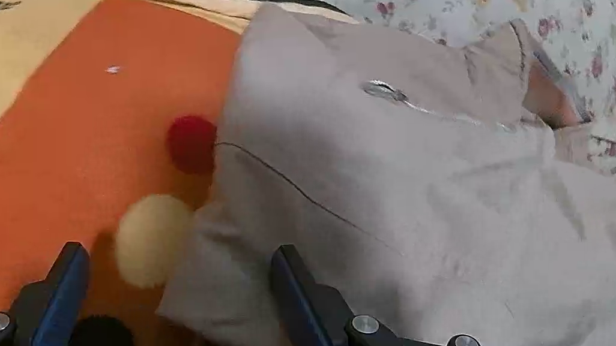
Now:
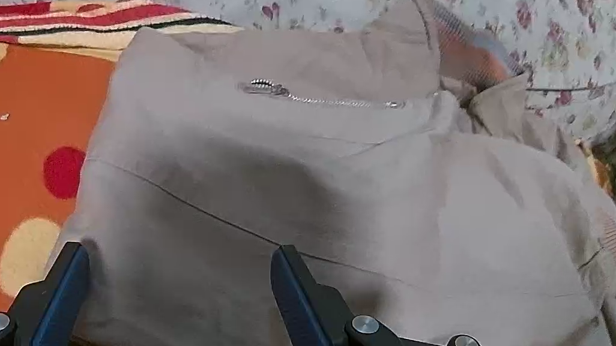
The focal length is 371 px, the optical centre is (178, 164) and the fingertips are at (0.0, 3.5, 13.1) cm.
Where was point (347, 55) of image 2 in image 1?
[452, 70]
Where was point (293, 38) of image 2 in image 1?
[410, 43]
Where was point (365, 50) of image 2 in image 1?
[469, 69]
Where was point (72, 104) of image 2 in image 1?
[189, 67]
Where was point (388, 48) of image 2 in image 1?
[488, 71]
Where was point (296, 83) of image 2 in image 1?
[412, 90]
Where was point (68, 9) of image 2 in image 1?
out of view
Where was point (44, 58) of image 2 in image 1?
[149, 10]
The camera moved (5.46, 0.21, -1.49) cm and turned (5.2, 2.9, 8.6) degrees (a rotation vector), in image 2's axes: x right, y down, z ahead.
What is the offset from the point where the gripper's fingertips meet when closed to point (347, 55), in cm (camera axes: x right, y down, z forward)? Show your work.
In image 1: (452, 70)
Lens distortion: too large to triangulate
Depth by eye ≈ 23.3 cm
Right of the camera ≈ 11.8 cm
Down from the camera ≈ -7.7 cm
Offset = (right, down, depth) − fingertips = (11.8, -7.7, 23.3) − (0.0, 3.5, 13.1) = (11.8, -11.2, 10.2) cm
If I closed now, would that point be between the fingertips? no
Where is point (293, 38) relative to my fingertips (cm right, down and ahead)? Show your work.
In image 1: (410, 43)
Lens distortion: too large to triangulate
Depth by eye ≈ 23.6 cm
Right of the camera ≈ 7.9 cm
Down from the camera ≈ -8.7 cm
Offset = (right, down, depth) − fingertips = (7.9, -8.7, 23.6) − (0.0, 3.5, 13.1) = (7.9, -12.2, 10.5) cm
If I closed now, would that point be between the fingertips? no
